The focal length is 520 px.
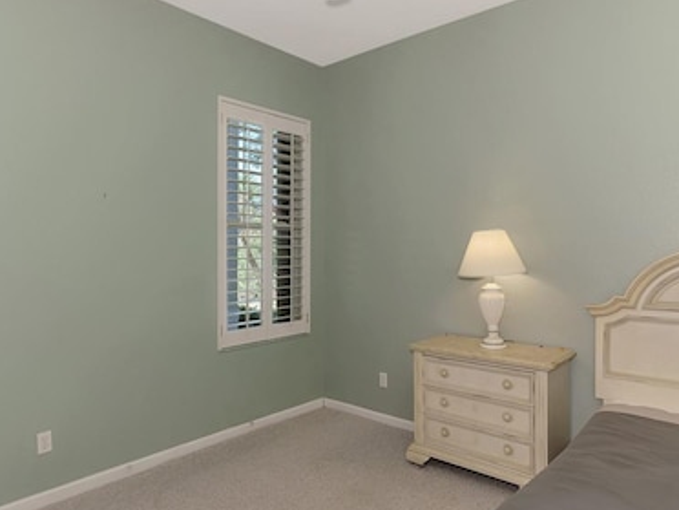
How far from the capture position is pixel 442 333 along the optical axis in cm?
353

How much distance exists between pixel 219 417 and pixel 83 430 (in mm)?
885

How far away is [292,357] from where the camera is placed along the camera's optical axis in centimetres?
395

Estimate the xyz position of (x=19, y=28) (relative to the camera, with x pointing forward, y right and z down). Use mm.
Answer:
(2539, -1573, -1114)

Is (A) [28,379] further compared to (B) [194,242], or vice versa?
(B) [194,242]

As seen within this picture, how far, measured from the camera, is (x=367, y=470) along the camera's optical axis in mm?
3036

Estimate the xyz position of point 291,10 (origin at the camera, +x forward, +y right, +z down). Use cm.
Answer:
(321, -30, -153)

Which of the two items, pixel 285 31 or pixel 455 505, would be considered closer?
pixel 455 505

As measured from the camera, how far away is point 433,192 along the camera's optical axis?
3545mm

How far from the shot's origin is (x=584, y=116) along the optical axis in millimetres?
2872

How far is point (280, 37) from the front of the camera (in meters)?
3.62

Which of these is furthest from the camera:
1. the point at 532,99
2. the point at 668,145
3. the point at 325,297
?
the point at 325,297

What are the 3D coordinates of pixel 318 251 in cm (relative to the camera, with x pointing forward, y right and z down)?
(415, -17, -3)

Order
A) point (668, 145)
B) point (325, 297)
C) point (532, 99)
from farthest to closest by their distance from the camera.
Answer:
point (325, 297) → point (532, 99) → point (668, 145)

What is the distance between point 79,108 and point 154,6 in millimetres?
821

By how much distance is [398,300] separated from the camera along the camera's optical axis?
12.3 ft

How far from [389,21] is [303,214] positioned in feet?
4.96

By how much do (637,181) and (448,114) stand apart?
49.3 inches

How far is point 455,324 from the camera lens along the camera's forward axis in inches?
136

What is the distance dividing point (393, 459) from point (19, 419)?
6.66ft

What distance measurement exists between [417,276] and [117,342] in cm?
195

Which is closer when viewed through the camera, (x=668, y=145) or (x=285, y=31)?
(x=668, y=145)

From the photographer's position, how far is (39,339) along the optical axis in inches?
104
